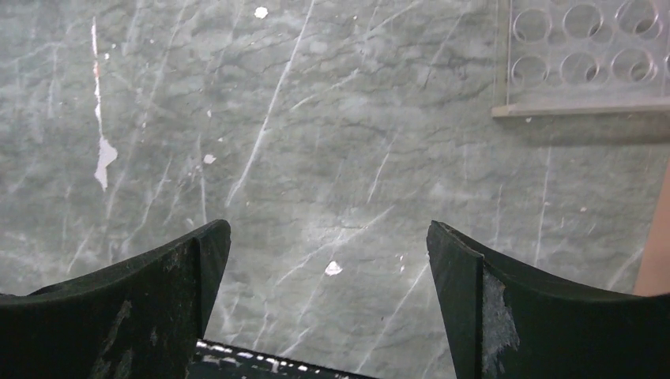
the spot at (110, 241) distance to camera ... 25.1 cm
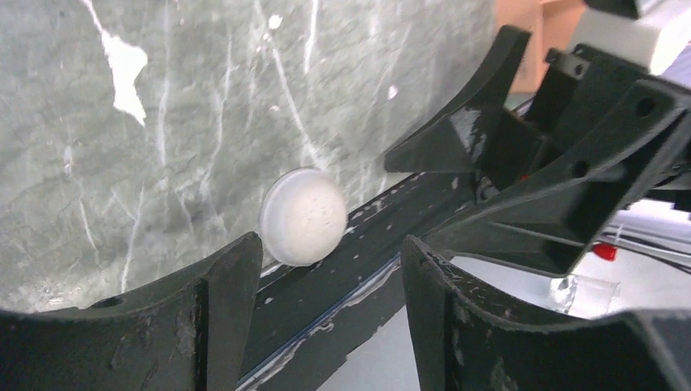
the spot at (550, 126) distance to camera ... 22.1 cm
